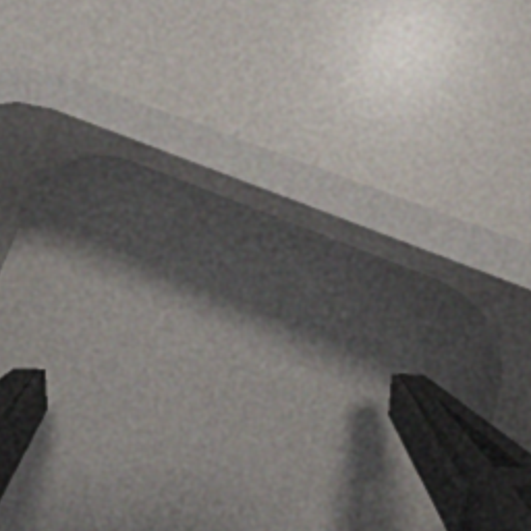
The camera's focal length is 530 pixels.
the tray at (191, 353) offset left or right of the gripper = 0.006 m left.
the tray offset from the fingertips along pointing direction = 0.022 m.
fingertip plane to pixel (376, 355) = 0.018 m.
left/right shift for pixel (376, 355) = 0.034 m right.
